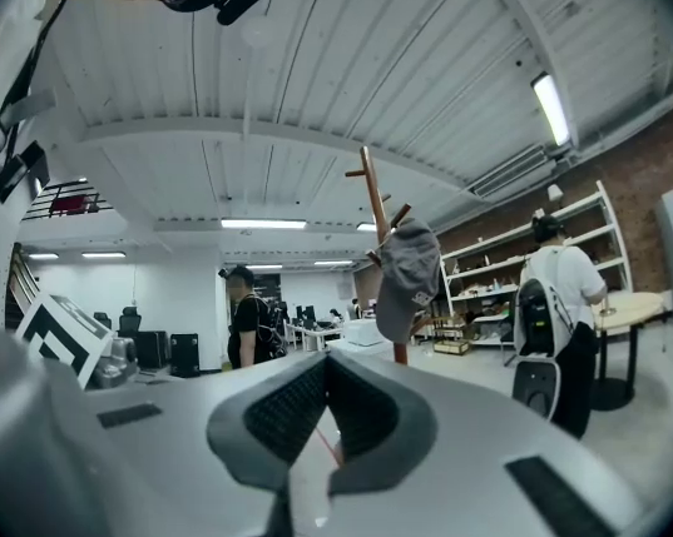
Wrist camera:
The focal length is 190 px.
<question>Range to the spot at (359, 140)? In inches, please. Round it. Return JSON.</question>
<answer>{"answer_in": 69}</answer>
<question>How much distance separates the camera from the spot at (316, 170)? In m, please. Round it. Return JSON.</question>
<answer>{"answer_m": 2.16}</answer>
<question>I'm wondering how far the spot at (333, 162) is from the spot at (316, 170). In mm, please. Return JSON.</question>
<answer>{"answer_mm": 259}</answer>
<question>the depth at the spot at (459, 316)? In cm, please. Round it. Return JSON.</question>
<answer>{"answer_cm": 312}</answer>
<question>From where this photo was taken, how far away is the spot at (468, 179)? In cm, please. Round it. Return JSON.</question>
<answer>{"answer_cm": 257}</answer>
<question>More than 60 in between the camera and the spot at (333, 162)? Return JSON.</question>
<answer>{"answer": true}</answer>
